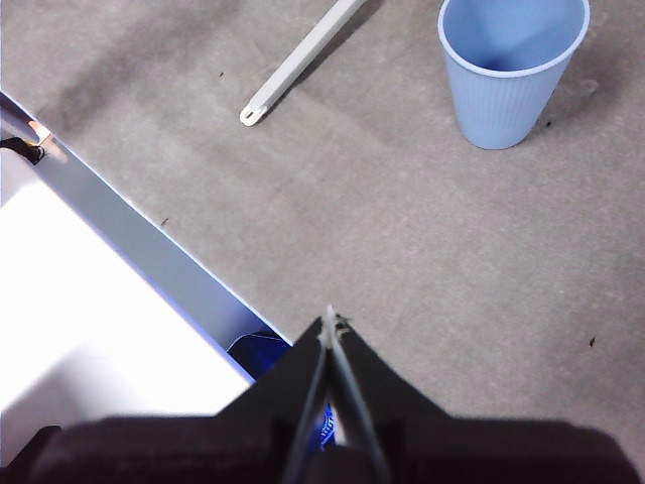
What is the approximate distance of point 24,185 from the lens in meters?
0.460

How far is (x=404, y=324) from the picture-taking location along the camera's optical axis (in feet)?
1.087

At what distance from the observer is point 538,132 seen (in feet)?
1.156

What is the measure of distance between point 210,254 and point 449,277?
19.8 centimetres

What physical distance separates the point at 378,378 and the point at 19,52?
625 millimetres

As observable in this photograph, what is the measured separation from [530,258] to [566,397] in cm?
9.4

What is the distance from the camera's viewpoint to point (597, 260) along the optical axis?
31.4 centimetres

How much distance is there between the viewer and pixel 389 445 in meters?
0.068

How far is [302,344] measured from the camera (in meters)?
0.110

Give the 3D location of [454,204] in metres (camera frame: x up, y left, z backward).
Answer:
(0.028, -0.095, -0.351)

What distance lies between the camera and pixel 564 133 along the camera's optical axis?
0.347 meters

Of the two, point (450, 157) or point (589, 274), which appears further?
point (450, 157)

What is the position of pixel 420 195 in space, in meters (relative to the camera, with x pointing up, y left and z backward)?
(0.036, -0.071, -0.359)

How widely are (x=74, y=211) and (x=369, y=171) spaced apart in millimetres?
284

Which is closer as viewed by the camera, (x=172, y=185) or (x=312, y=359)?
(x=312, y=359)

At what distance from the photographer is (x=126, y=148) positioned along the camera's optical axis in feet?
1.457

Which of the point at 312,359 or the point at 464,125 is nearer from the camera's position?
the point at 312,359
